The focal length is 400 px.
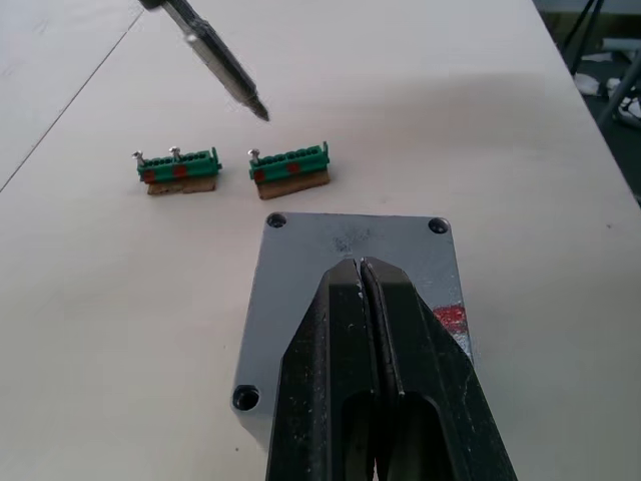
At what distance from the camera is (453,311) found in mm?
122

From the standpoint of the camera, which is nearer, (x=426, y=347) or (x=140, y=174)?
(x=426, y=347)

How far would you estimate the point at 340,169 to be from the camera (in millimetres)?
252

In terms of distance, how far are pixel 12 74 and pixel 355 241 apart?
36.5 cm

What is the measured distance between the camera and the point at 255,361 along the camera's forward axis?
0.385 feet

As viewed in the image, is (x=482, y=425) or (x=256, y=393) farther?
(x=256, y=393)

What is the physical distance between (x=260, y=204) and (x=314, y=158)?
0.042 meters

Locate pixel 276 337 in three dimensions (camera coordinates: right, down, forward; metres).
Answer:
(-0.014, 0.030, 0.122)

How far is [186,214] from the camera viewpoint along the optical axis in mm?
234

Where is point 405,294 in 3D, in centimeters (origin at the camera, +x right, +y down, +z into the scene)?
(1.5, 1.0, 7.3)

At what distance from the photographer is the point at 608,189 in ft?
0.784

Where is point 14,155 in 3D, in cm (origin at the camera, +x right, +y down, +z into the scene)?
(-21.0, -5.7, 26.6)

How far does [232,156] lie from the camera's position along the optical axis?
0.867 ft

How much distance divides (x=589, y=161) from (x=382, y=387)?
0.862ft

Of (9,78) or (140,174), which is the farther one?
(9,78)

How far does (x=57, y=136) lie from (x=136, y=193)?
0.097 metres

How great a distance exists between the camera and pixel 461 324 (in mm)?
119

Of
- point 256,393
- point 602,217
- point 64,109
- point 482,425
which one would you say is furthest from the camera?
point 64,109

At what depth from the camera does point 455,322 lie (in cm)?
11.9

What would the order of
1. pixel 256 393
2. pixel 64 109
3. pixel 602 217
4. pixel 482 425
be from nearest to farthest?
pixel 482 425 → pixel 256 393 → pixel 602 217 → pixel 64 109

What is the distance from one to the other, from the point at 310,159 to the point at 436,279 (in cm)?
12.3

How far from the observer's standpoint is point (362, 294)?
7.5 cm
